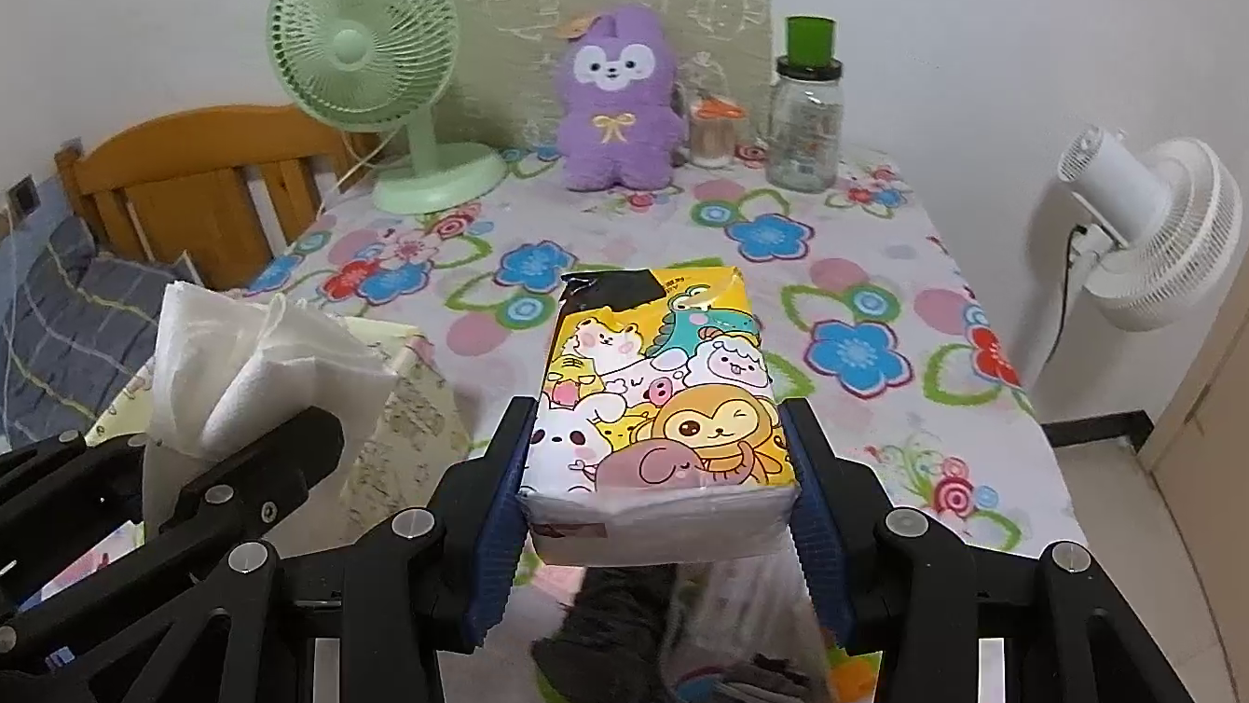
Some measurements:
Can I get the width of the yellow cartoon tissue pack?
Approx. 4.7 centimeters.

How much distance separates the camera from the yellow cartoon tissue pack?
Approx. 10.2 centimeters.

